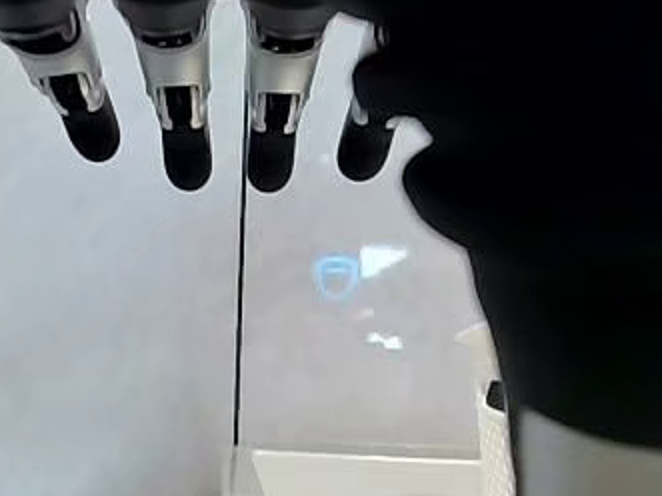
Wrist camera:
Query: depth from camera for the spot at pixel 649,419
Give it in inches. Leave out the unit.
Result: 2.8
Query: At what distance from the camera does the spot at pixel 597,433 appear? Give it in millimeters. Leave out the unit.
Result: 74
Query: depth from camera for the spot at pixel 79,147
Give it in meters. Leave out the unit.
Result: 0.166
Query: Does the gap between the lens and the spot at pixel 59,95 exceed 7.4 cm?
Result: Yep
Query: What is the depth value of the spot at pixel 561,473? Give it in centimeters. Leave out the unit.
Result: 7.7
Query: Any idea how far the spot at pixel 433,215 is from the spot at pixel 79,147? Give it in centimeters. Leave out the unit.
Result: 12.7
